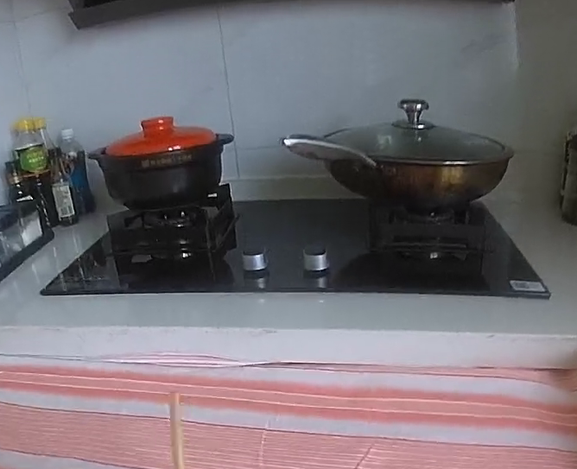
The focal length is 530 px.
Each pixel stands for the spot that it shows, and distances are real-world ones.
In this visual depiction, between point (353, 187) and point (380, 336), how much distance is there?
11.10 inches

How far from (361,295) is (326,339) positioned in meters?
0.10

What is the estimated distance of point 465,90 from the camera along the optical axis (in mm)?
1050

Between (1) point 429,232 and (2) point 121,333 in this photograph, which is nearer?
(2) point 121,333

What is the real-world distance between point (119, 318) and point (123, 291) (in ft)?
0.27

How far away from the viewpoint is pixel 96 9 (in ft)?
3.21

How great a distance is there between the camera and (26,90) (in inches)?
44.52

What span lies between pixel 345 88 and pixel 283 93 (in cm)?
12.7

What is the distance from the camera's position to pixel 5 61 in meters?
1.05

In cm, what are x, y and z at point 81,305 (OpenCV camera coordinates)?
(-29.4, 9.5, 71.3)

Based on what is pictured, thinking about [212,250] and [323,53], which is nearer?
[212,250]

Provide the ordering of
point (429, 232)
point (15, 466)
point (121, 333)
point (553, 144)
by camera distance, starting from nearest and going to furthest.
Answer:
point (15, 466) → point (121, 333) → point (429, 232) → point (553, 144)

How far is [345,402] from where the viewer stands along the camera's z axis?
1.854 feet

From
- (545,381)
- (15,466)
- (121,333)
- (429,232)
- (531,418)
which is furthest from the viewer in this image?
(429,232)

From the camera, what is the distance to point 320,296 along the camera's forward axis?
69.7 cm

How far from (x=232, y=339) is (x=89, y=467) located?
234mm

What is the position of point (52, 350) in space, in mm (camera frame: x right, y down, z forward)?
(-323, 152, 665)

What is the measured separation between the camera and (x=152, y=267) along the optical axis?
81.8cm

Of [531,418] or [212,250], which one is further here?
[212,250]

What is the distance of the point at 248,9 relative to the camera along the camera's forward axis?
1.05 metres

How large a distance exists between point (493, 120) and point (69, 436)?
0.99 metres

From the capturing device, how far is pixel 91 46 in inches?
43.01

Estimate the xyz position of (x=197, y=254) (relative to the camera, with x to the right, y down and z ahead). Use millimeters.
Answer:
(-146, 31, 849)
